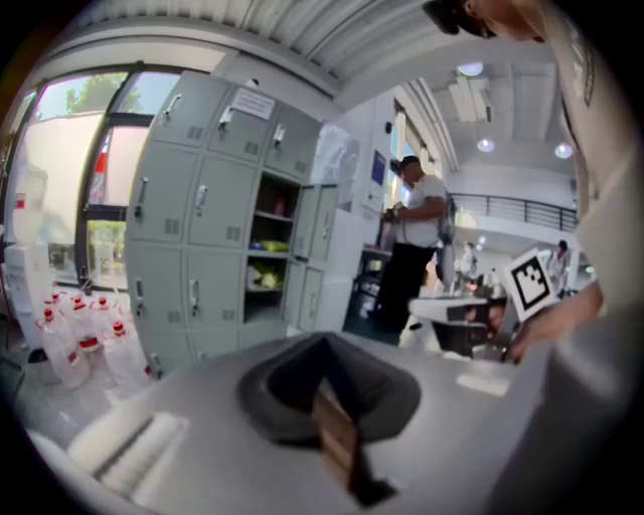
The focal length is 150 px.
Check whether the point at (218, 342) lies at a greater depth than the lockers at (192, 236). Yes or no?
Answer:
yes
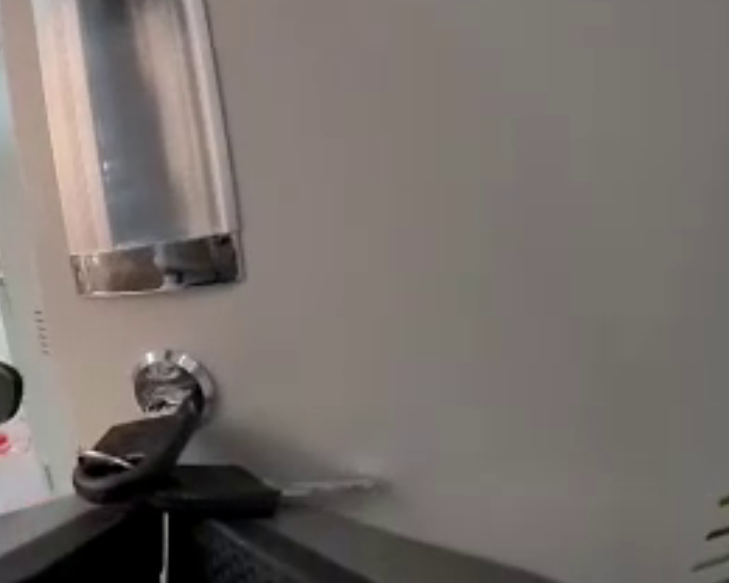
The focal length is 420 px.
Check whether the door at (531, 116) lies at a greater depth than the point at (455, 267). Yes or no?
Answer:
no
